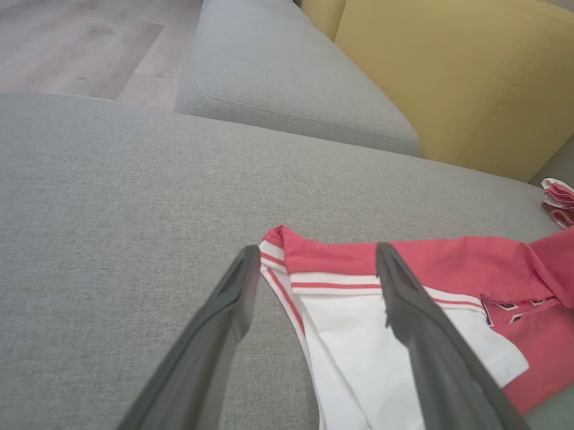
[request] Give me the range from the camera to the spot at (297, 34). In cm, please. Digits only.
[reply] 106.6
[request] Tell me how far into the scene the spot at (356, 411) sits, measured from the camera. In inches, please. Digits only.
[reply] 6.1
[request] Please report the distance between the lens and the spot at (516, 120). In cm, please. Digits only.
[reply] 59.8
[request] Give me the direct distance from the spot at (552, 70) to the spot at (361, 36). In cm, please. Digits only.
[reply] 82.2
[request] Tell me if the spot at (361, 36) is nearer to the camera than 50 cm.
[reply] No
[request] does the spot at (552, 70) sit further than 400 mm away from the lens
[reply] Yes
